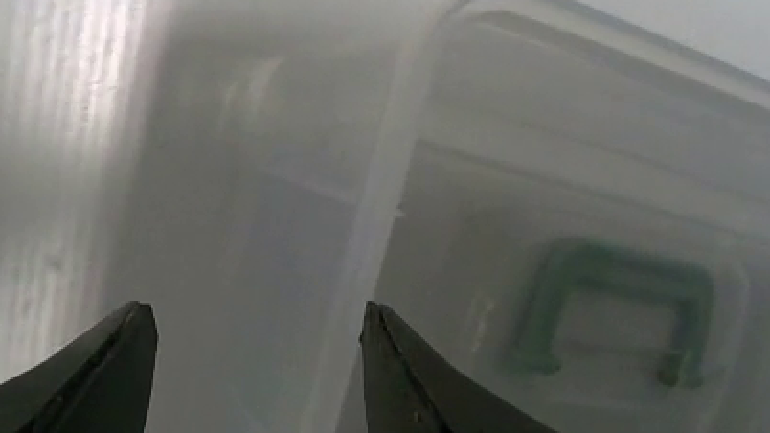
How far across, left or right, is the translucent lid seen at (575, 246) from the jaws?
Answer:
12.8 centimetres to the right
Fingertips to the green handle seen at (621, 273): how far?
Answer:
24.1 centimetres
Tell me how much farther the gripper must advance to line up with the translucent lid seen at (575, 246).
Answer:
11.7 centimetres
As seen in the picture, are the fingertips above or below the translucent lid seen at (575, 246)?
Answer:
below
